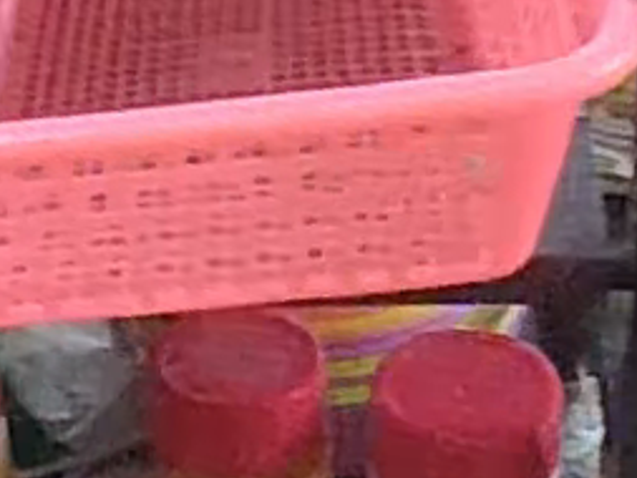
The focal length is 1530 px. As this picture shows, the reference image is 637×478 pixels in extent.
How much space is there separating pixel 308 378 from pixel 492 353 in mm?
64

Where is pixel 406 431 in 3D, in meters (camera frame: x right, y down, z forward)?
(0.030, 0.066, 0.529)

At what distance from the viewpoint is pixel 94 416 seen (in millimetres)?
745

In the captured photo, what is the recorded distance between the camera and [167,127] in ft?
1.261

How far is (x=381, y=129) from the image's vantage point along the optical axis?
15.43 inches

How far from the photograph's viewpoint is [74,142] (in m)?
0.386

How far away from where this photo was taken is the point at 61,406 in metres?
0.745

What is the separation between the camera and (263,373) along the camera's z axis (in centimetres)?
53.3

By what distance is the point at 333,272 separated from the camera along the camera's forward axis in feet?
1.407

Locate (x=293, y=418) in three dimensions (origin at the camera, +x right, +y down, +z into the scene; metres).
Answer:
(-0.009, 0.063, 0.538)

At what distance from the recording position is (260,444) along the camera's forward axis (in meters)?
0.539

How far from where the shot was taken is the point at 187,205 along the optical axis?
1.302ft

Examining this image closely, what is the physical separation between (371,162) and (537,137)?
44 millimetres

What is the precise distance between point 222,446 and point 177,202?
164 mm

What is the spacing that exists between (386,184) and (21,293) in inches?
4.24

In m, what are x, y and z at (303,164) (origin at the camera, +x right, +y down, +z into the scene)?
(-0.004, -0.019, 0.395)
